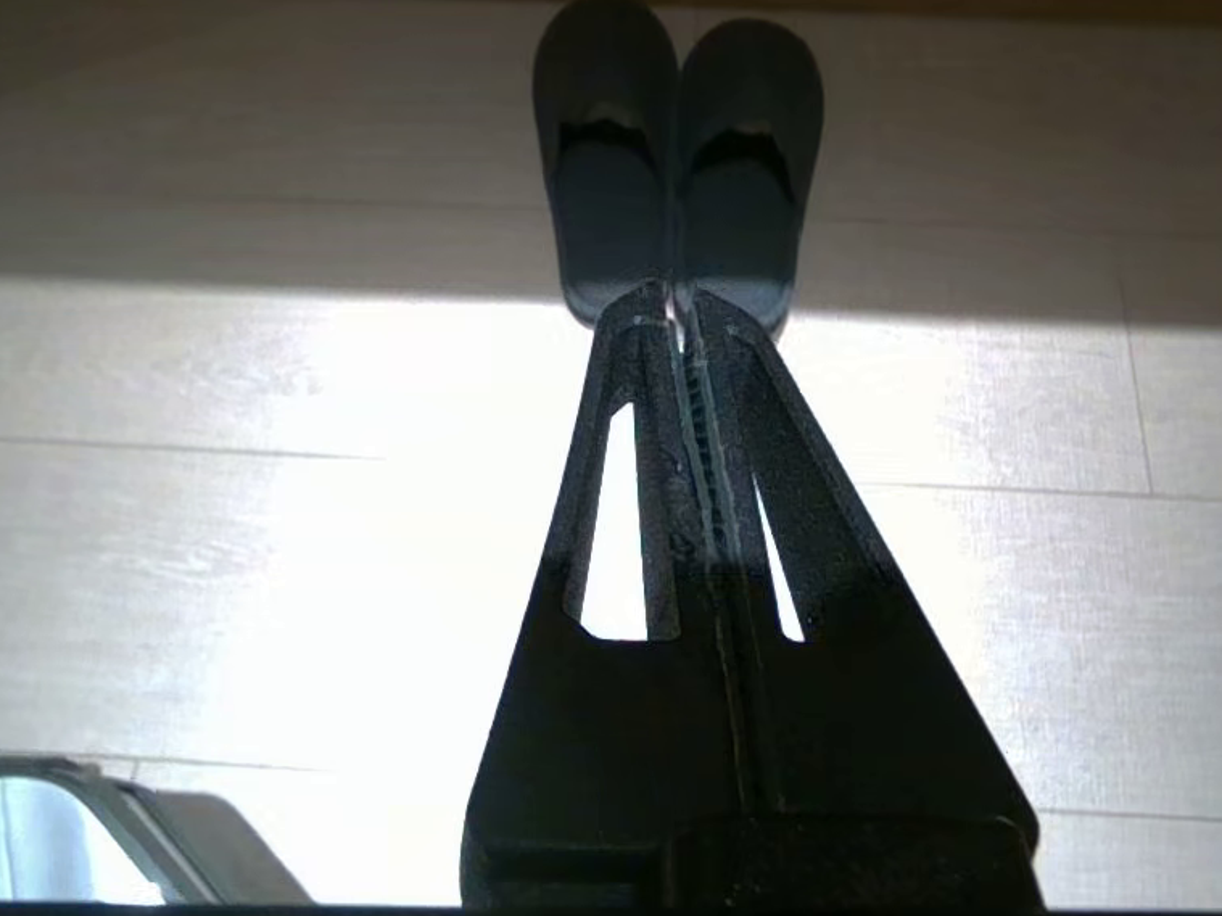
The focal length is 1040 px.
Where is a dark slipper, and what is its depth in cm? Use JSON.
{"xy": [604, 78], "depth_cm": 75.1}
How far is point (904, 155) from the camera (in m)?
0.779
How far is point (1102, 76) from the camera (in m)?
0.804
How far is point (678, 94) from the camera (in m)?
0.778
